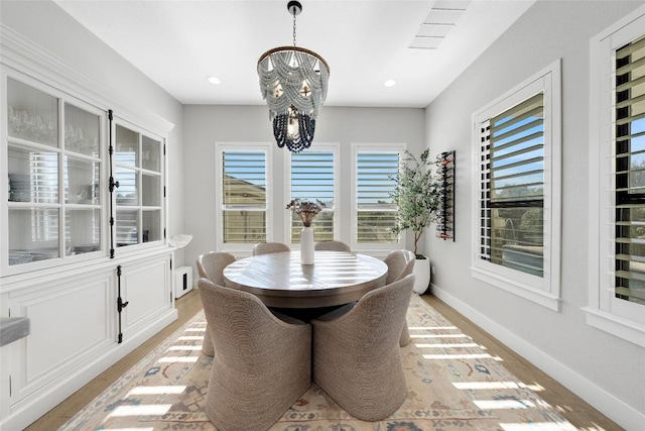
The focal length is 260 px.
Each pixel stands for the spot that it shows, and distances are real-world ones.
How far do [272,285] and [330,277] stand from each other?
1.31 feet

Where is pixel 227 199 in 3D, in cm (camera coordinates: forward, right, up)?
(404, -150, 25)

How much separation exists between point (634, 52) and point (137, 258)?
151 inches

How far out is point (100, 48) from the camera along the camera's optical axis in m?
2.43

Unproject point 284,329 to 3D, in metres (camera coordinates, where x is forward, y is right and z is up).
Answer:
(1.45, -0.21, -0.64)

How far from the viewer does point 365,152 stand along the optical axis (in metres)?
4.10

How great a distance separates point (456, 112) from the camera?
10.6 feet

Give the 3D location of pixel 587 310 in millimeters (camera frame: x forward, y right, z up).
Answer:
(1646, 1699, -609)

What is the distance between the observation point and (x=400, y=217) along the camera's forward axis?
12.5 ft

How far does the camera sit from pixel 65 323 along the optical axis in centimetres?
174

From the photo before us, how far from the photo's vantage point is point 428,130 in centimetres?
397

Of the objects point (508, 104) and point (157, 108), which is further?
point (157, 108)

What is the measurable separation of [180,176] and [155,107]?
39.0 inches

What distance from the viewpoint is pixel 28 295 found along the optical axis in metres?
1.54

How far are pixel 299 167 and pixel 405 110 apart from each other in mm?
1915

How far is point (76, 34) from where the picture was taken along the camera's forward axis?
7.17 feet

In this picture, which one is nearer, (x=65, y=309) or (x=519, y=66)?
(x=65, y=309)

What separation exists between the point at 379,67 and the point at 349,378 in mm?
3055

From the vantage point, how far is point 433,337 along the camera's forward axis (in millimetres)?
2469

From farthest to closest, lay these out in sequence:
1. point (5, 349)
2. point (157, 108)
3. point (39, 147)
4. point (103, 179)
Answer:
point (157, 108) → point (103, 179) → point (39, 147) → point (5, 349)

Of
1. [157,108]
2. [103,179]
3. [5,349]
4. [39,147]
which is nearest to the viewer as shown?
[5,349]

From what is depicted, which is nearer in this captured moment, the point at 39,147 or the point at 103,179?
the point at 39,147

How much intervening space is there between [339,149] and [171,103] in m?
2.50
